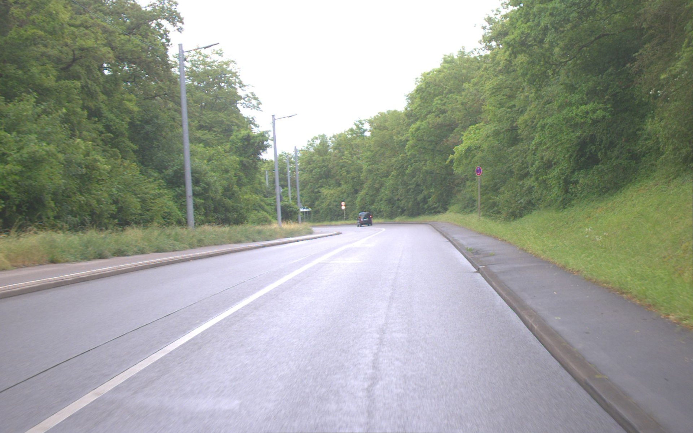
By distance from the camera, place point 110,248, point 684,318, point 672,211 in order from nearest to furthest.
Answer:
point 684,318
point 672,211
point 110,248

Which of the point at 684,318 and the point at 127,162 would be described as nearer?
the point at 684,318

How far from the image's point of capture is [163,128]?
70.0 meters

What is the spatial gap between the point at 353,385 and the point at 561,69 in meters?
40.8

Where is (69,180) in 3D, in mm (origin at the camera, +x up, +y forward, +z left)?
(1021, 40014, 8881)

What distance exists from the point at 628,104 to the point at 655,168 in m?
5.41

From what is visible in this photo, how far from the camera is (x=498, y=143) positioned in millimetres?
73084

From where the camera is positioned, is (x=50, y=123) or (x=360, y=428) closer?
(x=360, y=428)

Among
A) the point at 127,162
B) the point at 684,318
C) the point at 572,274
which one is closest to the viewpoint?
the point at 684,318

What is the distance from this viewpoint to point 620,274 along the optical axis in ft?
57.1

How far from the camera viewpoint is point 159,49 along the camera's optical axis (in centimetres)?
6909

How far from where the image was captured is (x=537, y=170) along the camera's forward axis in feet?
215

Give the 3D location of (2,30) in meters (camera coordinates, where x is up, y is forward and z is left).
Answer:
(7.72, 53.02, 14.66)

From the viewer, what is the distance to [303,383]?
10.0m

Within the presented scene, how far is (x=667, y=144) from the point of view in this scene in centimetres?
4378

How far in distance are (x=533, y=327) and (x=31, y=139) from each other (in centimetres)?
3105

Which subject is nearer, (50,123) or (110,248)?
(110,248)

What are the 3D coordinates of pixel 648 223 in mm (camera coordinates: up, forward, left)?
(-275, 29848, -7337)

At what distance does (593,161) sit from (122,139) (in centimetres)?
2812

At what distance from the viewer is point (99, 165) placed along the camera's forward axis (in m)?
48.0

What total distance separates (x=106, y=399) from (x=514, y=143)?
65085mm

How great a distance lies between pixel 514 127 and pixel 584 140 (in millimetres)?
23521

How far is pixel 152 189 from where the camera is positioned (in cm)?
5986
